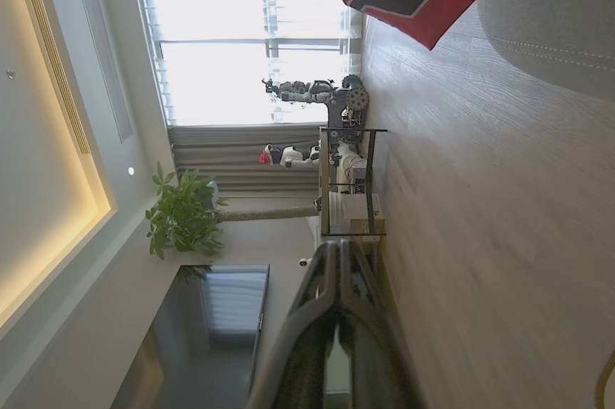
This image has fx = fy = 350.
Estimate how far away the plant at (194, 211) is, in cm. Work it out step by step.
Physical size ≈ 75.2 cm
Edge pixels: (148, 210), (220, 213)
Size in pixels = sqrt((220 - 148)^2 + (213 - 210)^2) = 72 px
Distance = focal length * physical size / size in pixels = 350 * 75.2 / 72 = 365.6 cm
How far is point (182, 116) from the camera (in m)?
3.938
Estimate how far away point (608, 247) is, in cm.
58.9
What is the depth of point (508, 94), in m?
0.891
